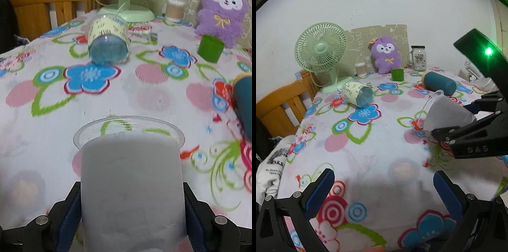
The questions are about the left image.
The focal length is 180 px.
> Work out how far the white paper wrap at (x=131, y=191) is from the camera's viewpoint. Report lengths in inches.
3.1 inches.
> Is the point at (x=236, y=114) or is the point at (x=240, y=60) the farther one from the camera?
The point at (x=240, y=60).
> Need to know if the point at (x=203, y=64) is further from the camera than the point at (x=72, y=76).
Yes.
